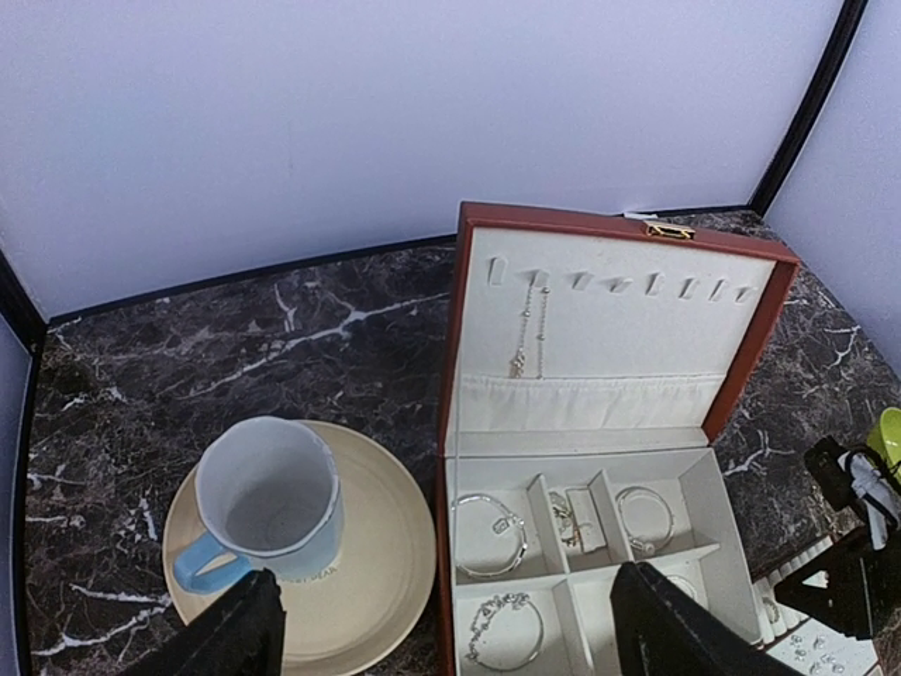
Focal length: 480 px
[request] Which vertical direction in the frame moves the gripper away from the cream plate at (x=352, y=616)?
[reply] up
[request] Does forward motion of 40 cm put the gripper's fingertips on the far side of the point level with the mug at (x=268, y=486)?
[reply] yes
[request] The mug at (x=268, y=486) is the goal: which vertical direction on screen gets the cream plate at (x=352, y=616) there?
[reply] up
